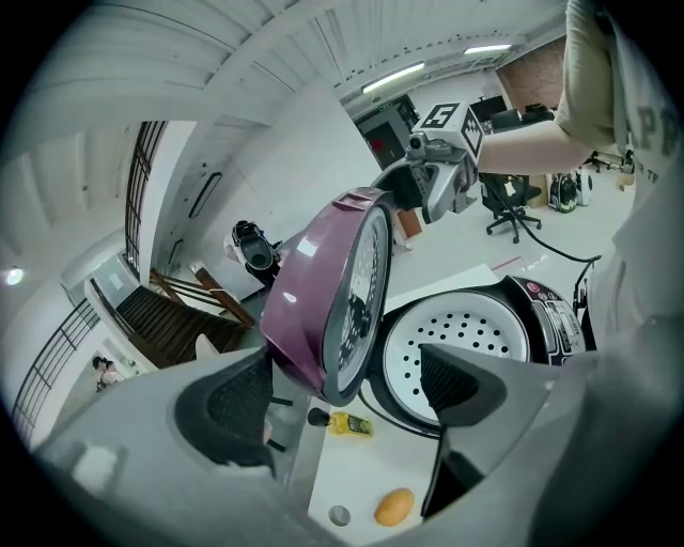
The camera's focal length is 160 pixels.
1. how far the spot at pixel 214,234 from the spot at pixel 305,213
(in m)
2.33 m
2. What's the depth to the spot at pixel 305,213, in m?
2.63 m
3. I'd like the distance from the camera to the spot at pixel 295,216. (in m)
2.68 m
4. I'd like to know the distance between the spot at pixel 296,201 and the spot at pixel 262,129. (in m)
1.32 m
5. Range to the spot at pixel 432,259, in m?
1.83 m
6. The spot at pixel 298,133 is how far from the camera, in m?
1.93 m
7. So is the spot at pixel 262,129 further from the camera than 4 m, would you say? True or false?
false
